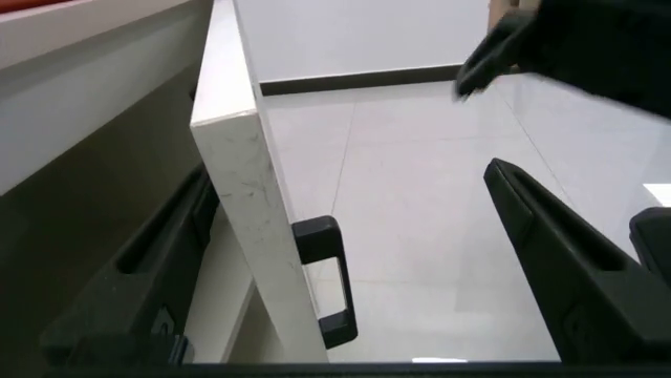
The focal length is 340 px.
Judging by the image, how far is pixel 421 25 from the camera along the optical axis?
146.5 centimetres

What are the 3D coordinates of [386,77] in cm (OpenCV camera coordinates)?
(23.2, -53.5, 156.3)

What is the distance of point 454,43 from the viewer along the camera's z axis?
150.8 cm

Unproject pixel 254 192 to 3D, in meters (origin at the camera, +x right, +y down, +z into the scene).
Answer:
(-0.024, -0.001, 0.101)

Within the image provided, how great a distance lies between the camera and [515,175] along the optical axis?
11.7 centimetres

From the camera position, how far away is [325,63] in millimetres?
1550

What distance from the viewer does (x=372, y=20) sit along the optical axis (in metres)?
1.447

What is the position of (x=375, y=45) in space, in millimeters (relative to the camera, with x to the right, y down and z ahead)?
(178, -653, 1504)

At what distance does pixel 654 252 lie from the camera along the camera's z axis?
0.344 m

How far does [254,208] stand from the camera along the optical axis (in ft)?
0.337

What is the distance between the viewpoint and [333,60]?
5.058ft

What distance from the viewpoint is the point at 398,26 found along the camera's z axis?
1463 mm

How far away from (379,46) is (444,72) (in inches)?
12.72
